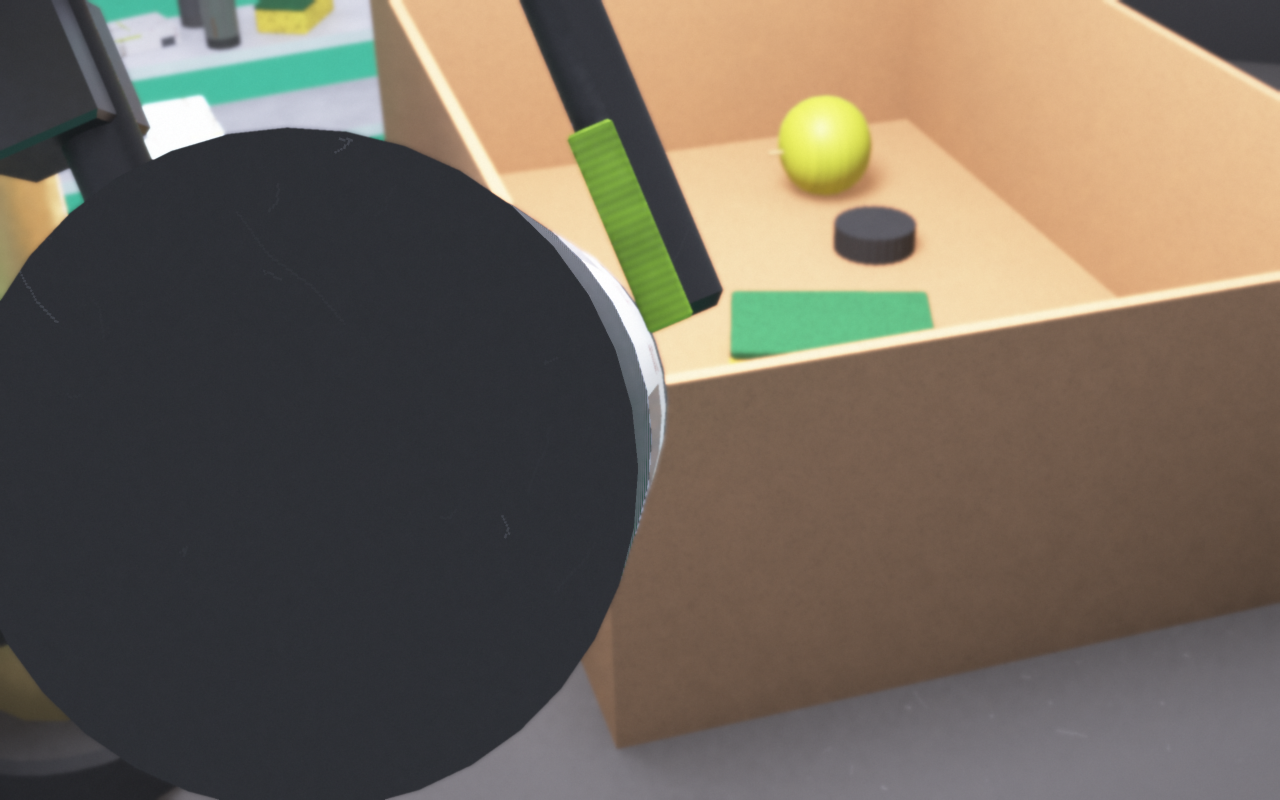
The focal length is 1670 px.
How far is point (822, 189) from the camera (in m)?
1.128
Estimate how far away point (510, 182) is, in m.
1.184
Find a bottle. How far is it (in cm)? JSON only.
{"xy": [314, 465], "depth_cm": 14.6}
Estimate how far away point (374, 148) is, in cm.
14.5
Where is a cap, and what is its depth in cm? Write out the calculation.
Location: (874, 235)
Opposite edges: (833, 235), (915, 235)
Size in the image = 915 - 833 = 82 px
Actual size ~ 5.1 cm
Depth = focal length * actual size / size in the image = 1670 * 5.1 / 82 = 103.9 cm
